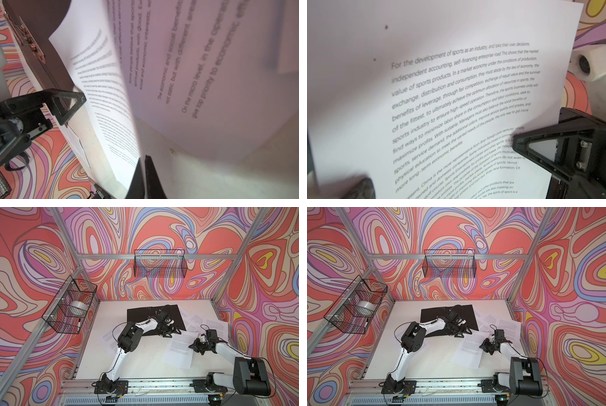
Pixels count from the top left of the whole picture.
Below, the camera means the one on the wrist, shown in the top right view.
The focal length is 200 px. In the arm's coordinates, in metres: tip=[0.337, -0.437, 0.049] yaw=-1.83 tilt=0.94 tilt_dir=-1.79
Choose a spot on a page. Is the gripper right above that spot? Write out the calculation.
Page: at (429, 51)
Going straight down, the gripper lands at: (413, 154)
Gap right in the image ≈ 0.019 m
Gap up in the image ≈ 0.054 m
Image right, in the arm's axes = (cos(yaw), sin(yaw)) = (cos(-1.83), sin(-1.83)) = (-0.256, -0.967)
Image up, in the arm's axes = (-sin(yaw), cos(yaw)) = (0.967, -0.256)
Move = gap right · image right + gap up · image up = 0.019 · (-0.256, -0.967) + 0.054 · (0.967, -0.256) = (0.047, -0.032) m
New position = tip + move = (0.337, -0.437) + (0.047, -0.032) = (0.384, -0.469) m
Length of the move = √(0.047² + (-0.032)²) = 0.057 m
Lined up (within 0.02 m)? 0.057 ≥ 0.02, so no
